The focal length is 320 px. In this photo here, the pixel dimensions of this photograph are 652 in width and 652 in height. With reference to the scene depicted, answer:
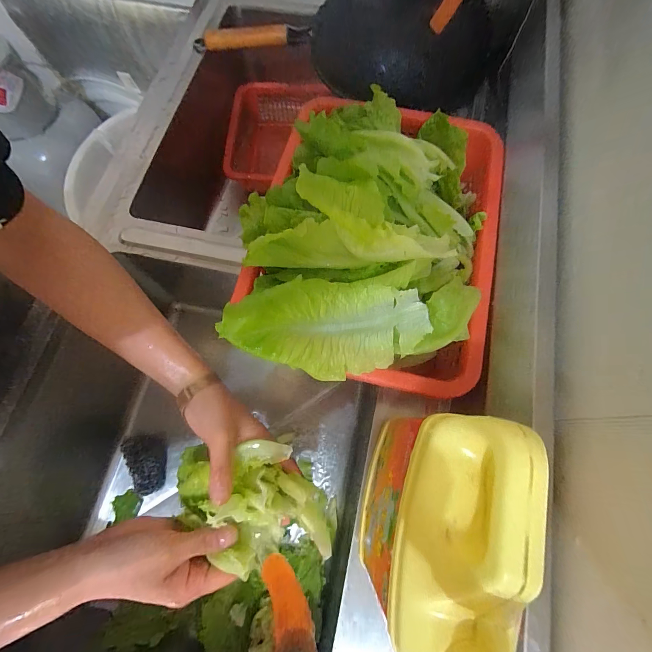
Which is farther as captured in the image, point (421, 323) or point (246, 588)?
point (246, 588)

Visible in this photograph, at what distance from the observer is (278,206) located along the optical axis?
321 mm

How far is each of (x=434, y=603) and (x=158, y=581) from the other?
0.721 feet

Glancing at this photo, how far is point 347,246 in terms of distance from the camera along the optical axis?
0.994 feet

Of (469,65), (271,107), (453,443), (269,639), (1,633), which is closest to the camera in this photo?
(453,443)

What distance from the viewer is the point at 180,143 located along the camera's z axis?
28.64 inches

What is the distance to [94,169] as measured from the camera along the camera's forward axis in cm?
80.3

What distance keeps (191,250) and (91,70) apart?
0.84m

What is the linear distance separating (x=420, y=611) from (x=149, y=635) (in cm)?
49.0

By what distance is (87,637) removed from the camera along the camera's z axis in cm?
43.7

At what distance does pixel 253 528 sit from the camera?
0.975ft

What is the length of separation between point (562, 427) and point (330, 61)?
2.252ft

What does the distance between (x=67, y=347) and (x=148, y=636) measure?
42.6 centimetres

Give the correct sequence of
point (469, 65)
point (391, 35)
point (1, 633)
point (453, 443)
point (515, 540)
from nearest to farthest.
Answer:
1. point (515, 540)
2. point (453, 443)
3. point (1, 633)
4. point (391, 35)
5. point (469, 65)

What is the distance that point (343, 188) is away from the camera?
0.29m

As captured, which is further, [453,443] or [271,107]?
[271,107]

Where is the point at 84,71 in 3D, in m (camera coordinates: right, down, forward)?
(-0.656, -0.690, 0.880)

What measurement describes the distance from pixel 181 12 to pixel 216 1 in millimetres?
109

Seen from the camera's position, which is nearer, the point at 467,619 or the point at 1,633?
the point at 467,619

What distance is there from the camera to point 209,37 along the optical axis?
565 mm

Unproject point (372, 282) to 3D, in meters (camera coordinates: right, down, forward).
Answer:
(0.044, -0.040, 0.302)

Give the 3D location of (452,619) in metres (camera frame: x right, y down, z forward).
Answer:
(0.067, 0.155, 0.171)

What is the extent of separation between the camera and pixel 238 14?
2.057 ft
